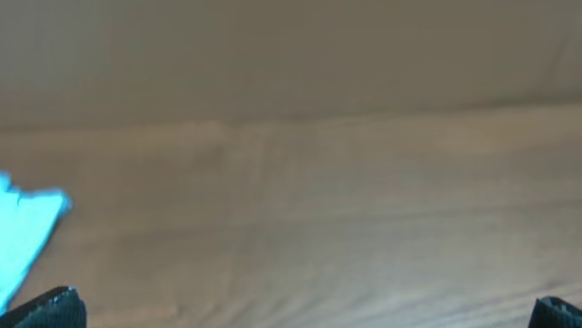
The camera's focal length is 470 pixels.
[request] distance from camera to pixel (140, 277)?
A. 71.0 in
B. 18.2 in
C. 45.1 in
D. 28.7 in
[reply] B. 18.2 in
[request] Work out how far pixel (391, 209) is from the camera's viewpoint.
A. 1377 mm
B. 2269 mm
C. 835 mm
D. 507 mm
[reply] D. 507 mm
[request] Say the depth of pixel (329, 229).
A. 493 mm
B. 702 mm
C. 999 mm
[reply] A. 493 mm
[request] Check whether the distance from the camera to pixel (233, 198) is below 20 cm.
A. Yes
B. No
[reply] B. No
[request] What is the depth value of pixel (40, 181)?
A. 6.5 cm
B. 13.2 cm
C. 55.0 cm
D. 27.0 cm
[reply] C. 55.0 cm
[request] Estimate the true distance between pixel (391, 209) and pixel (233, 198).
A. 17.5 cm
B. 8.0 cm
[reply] A. 17.5 cm
